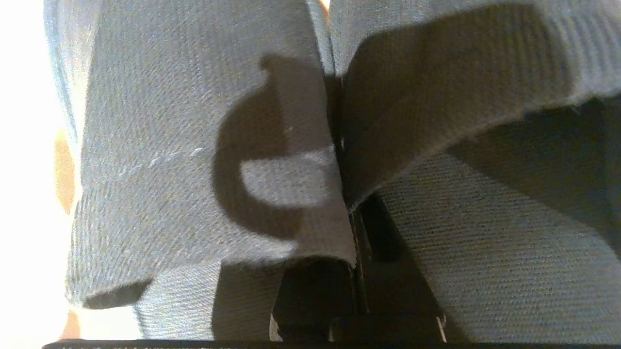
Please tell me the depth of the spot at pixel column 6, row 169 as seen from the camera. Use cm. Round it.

29 cm

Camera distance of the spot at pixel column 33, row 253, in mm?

291 mm

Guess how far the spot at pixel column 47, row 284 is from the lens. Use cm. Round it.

29 cm

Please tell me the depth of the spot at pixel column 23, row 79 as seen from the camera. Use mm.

274 mm

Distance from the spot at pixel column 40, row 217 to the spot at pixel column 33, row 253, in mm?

35 mm

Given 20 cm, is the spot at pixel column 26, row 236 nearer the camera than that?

no

